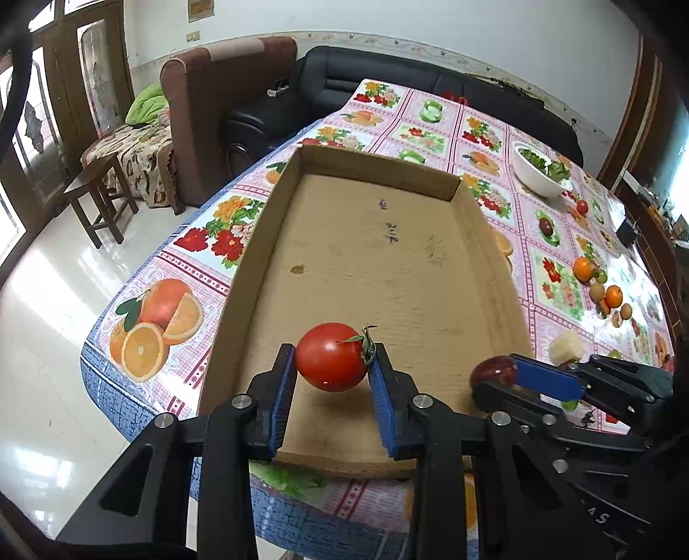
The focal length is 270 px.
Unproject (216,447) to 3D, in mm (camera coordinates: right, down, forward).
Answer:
(-31, 45, 57)

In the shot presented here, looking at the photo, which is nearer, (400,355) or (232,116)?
(400,355)

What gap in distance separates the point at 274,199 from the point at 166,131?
1.80m

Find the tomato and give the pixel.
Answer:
(330, 356)

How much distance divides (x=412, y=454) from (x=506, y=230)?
0.33 metres

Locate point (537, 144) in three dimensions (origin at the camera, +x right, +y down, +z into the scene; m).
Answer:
(0.510, -0.343, 0.441)

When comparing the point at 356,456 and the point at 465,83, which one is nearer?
the point at 356,456

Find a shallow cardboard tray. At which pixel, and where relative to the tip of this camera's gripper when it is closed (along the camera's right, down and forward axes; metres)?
[474,215], offset (0.156, -0.108, 0.123)

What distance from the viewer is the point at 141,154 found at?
117.1 cm

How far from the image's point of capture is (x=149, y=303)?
7.17 inches

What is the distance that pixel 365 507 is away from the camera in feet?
0.37

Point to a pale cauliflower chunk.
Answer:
[565, 346]

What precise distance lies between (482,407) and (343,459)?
8.5 centimetres

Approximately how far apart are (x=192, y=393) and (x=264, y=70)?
1.67 meters

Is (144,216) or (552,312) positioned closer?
(552,312)

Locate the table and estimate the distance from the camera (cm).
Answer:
[302, 138], 37.8 cm

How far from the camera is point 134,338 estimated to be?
163mm

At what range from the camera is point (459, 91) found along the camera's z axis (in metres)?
1.05

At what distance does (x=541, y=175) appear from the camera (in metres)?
0.32

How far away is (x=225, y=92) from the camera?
3.329 feet

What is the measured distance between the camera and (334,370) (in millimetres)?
101
